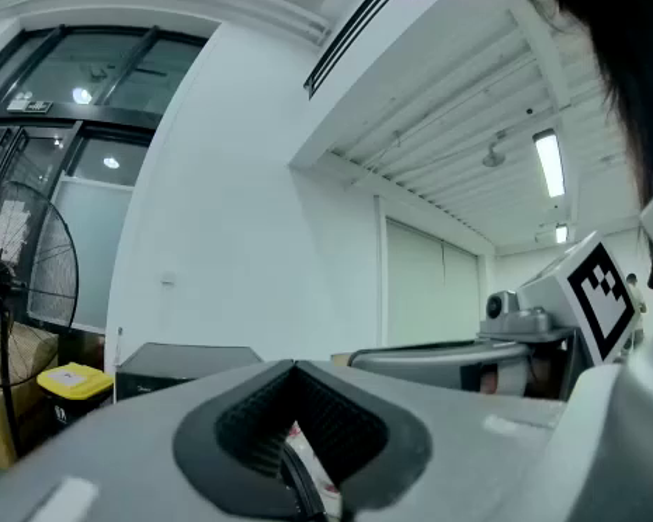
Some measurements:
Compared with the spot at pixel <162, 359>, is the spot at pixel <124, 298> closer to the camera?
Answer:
no
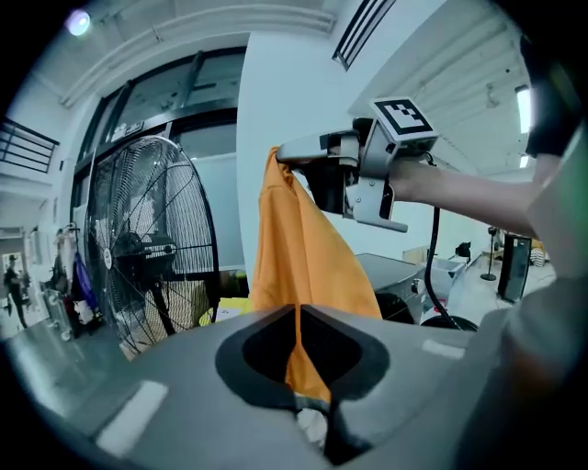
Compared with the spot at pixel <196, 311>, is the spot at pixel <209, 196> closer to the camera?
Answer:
no
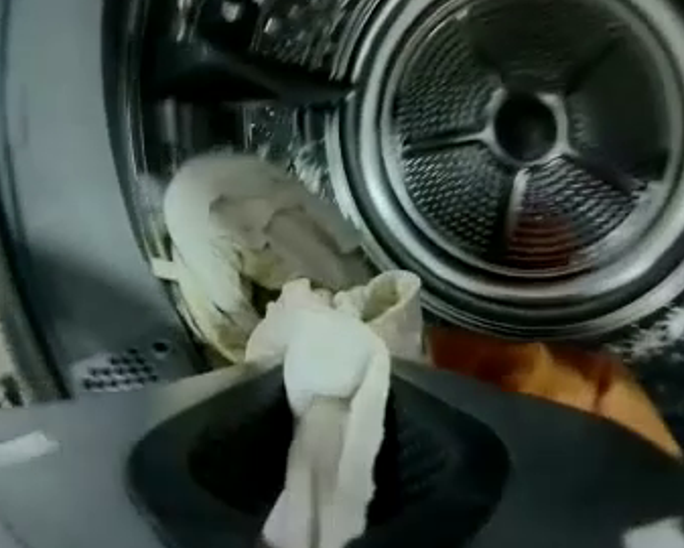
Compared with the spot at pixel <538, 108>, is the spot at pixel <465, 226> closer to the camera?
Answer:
no
